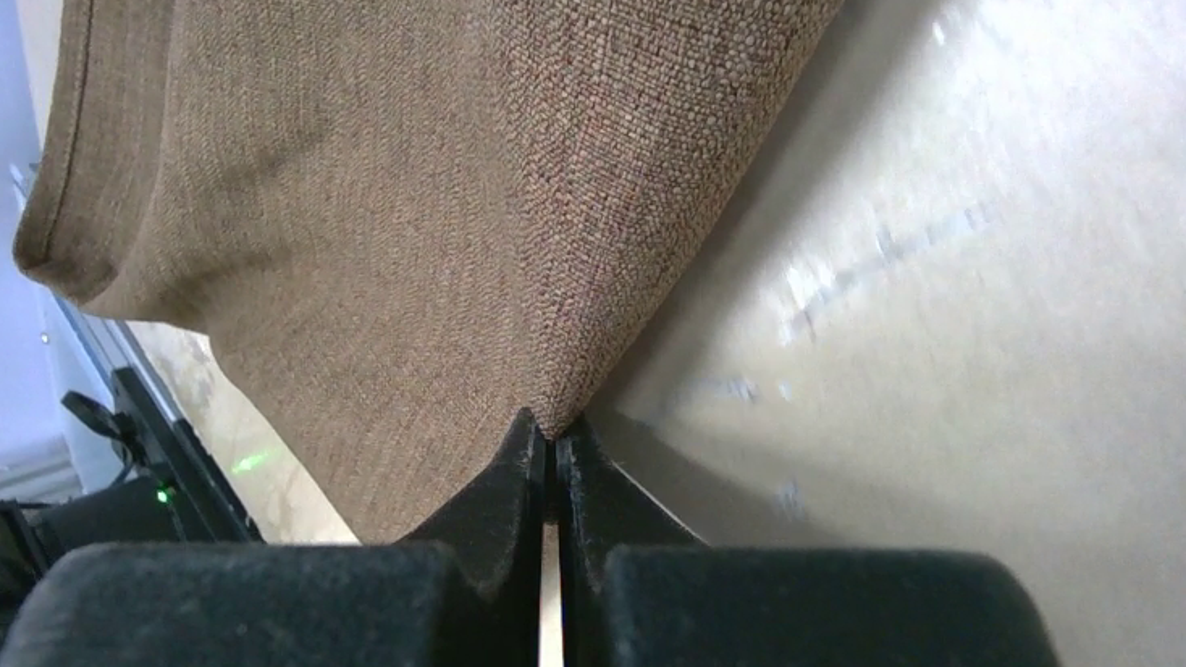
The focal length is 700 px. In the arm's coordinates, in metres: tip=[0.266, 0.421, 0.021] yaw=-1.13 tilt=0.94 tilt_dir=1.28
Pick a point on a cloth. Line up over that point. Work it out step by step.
Cloth: at (427, 194)
Spot straight below the gripper: (572, 414)
Error right in the image ≈ -0.035 m
Error up in the image ≈ 0.045 m
Image right, in the arm's axes = (cos(yaw), sin(yaw)) = (cos(-1.13), sin(-1.13)) = (0.427, -0.904)
Image up, in the arm's axes = (-sin(yaw), cos(yaw)) = (0.904, 0.427)
Move = error right * image right + error up * image up = -0.035 * (0.427, -0.904) + 0.045 * (0.904, 0.427) = (0.026, 0.051) m
Goal = tip + move = (0.266, 0.421) + (0.026, 0.051) = (0.292, 0.472) m
Distance to move = sqrt(0.026^2 + 0.051^2) = 0.057 m
Already lined up (within 0.02 m)? 0.057 >= 0.02, so no
